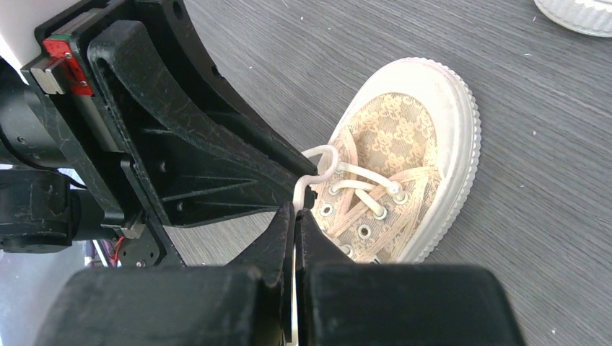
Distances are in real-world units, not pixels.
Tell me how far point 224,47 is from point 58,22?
273 millimetres

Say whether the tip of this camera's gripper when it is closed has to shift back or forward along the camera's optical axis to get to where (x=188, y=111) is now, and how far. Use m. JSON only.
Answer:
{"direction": "back", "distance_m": 0.020}

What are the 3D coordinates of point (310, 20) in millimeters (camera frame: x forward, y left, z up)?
(301, -8, 152)

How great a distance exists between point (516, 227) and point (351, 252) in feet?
0.353

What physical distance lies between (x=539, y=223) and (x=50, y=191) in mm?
425

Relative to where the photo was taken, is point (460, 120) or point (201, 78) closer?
point (201, 78)

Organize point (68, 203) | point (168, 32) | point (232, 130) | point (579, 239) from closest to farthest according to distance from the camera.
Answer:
point (168, 32), point (232, 130), point (579, 239), point (68, 203)

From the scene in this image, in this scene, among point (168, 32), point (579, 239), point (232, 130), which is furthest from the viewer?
point (579, 239)

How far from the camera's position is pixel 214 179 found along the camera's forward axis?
0.518 feet

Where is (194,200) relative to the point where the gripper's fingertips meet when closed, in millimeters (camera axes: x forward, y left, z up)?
(19, 55, 6)

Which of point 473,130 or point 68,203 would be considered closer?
point 473,130

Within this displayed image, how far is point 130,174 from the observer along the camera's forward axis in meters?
0.133

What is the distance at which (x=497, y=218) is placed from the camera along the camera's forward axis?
0.205 meters

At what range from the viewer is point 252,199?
0.170 m

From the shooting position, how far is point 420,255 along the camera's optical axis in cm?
19.7

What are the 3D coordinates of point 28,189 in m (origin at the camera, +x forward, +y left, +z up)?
(0.303, 0.269, -0.013)

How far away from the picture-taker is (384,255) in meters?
0.193

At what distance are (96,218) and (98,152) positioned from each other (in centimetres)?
29.0

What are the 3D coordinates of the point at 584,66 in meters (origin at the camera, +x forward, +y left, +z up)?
(0.190, -0.174, 0.068)

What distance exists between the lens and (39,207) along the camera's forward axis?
0.305 meters

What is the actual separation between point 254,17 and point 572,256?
0.345 m

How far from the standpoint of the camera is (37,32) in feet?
0.323

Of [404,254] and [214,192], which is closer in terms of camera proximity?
[214,192]

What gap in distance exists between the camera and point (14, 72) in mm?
123

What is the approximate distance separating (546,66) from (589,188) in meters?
0.081

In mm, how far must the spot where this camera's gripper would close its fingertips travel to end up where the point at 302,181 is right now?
24

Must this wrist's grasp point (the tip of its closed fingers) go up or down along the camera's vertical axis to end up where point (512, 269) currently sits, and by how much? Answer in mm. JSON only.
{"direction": "down", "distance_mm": 41}
